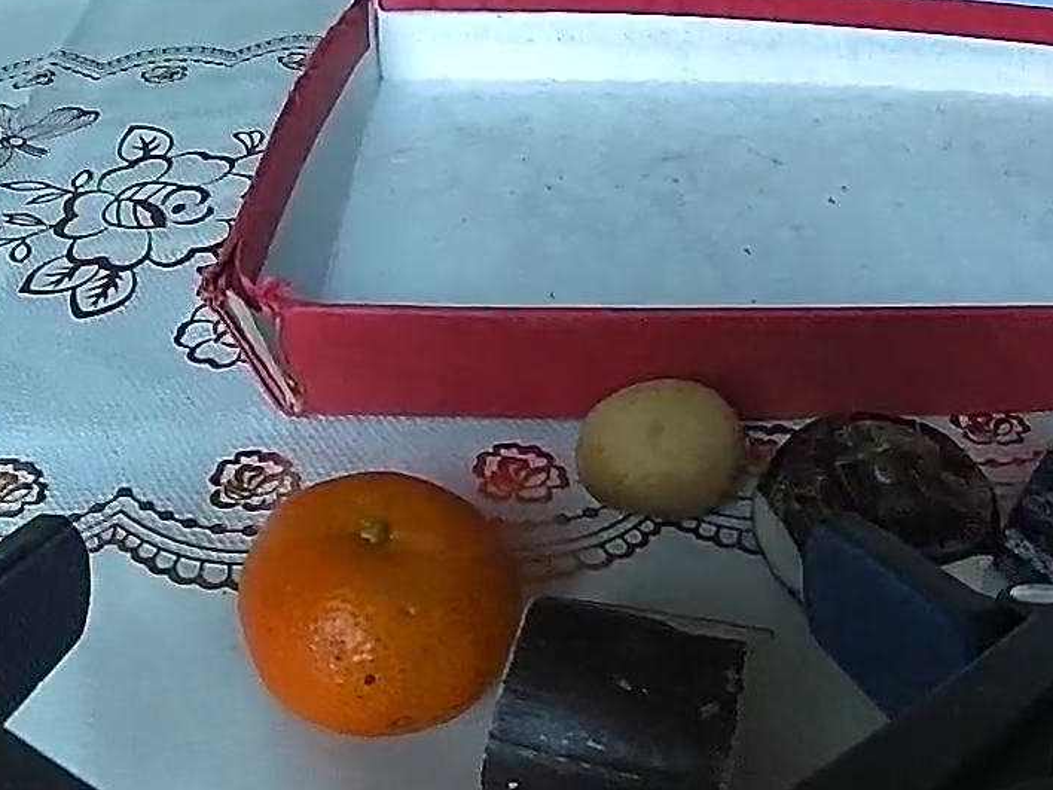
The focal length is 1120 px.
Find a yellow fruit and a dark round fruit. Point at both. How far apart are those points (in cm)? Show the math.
Yellow fruit: at (662, 445), depth ≈ 19.4 cm
Dark round fruit: at (878, 482), depth ≈ 18.0 cm
Offset across the image ≈ 3.6 cm
Depth offset = 19.4 - 18.0 = 1.4 cm
Distance = √(offset across the image² + depth offset²) = √(3.6² + 1.4²) = 3.9 cm
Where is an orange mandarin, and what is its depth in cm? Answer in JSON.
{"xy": [380, 604], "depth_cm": 15.3}
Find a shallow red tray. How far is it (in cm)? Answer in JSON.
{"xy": [759, 344], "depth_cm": 21.2}
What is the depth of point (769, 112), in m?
0.356
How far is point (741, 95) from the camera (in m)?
0.369
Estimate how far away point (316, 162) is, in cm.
29.8
